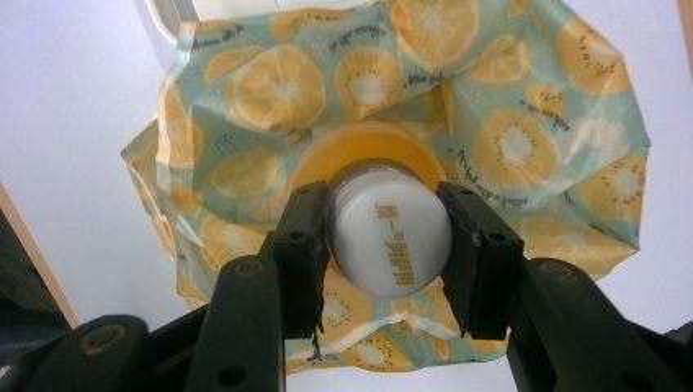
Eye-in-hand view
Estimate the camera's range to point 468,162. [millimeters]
From where the picture was taken, point 468,162 is about 212 millimeters away.
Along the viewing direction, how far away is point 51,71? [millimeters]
Along the camera's viewing axis, point 51,71 is 230 millimeters out.
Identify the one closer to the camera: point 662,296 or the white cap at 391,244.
Point 662,296 and the white cap at 391,244 differ in depth, and the closer of them is the white cap at 391,244.
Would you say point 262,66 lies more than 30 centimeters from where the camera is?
no
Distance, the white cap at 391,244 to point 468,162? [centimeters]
The distance from the white cap at 391,244 to point 468,162 is 14.2 centimeters.
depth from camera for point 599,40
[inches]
In camera coordinates, point 599,40 has a depth of 7.1 inches.
